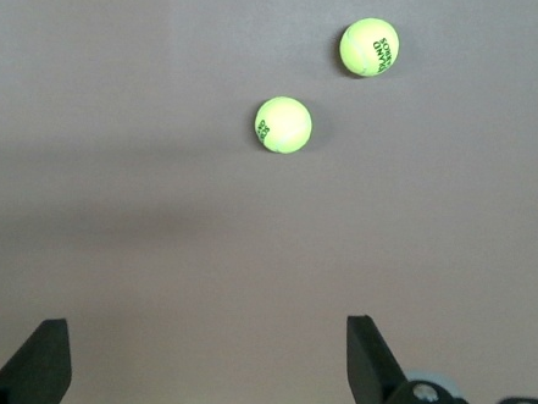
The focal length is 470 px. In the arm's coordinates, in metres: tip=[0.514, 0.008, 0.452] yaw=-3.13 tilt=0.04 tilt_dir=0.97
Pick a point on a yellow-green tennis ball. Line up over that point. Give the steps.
Yellow-green tennis ball: at (283, 123)
Going straight down, the gripper lands at: (236, 146)
Gap right in the picture: about 0.057 m
Gap up in the picture: about 0.033 m
Picture right, in the arm's axes = (cos(yaw), sin(yaw)) = (cos(-3.13), sin(-3.13)) = (-1.000, -0.012)
Picture up, in the arm's axes = (-sin(yaw), cos(yaw)) = (0.012, -1.000)
Move = gap right * picture right + gap up * picture up = 0.057 * (-1.000, -0.012) + 0.033 * (0.012, -1.000) = (-0.057, -0.034) m
Goal = tip + move = (0.514, 0.008) + (-0.057, -0.034) = (0.457, -0.026) m
Distance to move = sqrt((-0.057)^2 + (-0.034)^2) = 0.066 m
Lined up before the move (within 0.02 m)? 0.066 >= 0.02, so no
